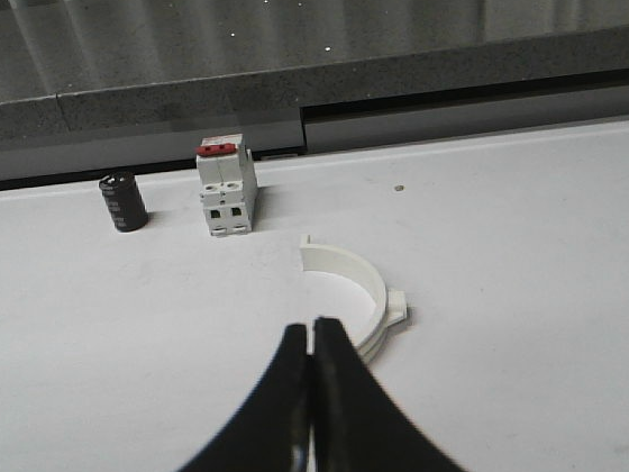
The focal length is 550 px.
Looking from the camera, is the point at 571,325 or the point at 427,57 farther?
the point at 427,57

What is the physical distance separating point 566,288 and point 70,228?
0.413 meters

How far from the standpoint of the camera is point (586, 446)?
0.268 metres

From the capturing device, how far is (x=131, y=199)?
47.8 centimetres

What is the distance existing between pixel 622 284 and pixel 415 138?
268 millimetres

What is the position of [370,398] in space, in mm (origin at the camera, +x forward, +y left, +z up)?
(84, -8, -24)

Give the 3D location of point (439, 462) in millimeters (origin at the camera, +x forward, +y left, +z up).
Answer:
(68, -15, -27)

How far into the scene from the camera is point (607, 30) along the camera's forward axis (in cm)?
49.6

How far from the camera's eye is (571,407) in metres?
0.286

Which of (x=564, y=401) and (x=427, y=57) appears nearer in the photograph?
(x=564, y=401)

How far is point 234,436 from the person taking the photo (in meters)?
0.074

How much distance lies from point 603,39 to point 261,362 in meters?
0.421

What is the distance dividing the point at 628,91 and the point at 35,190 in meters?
0.611

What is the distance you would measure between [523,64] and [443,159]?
11.3 centimetres

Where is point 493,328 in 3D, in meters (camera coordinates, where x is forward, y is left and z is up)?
(0.339, -0.108, -0.056)

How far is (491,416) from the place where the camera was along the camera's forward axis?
0.945 ft

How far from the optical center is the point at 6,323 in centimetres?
40.3

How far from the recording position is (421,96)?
1.855ft

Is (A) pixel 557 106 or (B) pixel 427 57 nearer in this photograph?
(B) pixel 427 57

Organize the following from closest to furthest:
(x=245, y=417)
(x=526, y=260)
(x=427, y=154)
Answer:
(x=245, y=417), (x=526, y=260), (x=427, y=154)

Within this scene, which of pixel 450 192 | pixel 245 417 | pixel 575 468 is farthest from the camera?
pixel 450 192

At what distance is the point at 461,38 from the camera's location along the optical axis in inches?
20.62

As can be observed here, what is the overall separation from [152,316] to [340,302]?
0.434 ft
